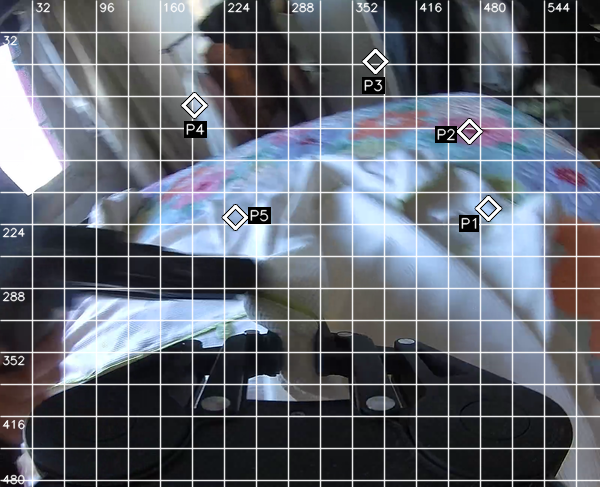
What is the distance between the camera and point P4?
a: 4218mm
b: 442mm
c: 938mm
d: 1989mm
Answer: c
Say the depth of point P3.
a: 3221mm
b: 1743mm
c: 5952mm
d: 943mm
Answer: d
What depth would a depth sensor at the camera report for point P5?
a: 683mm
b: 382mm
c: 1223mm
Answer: b
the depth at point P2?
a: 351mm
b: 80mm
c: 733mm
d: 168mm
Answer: a
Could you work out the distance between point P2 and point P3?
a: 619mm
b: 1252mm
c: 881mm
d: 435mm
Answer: c
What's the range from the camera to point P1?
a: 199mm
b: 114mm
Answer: a
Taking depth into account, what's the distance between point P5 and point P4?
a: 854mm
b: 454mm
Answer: a
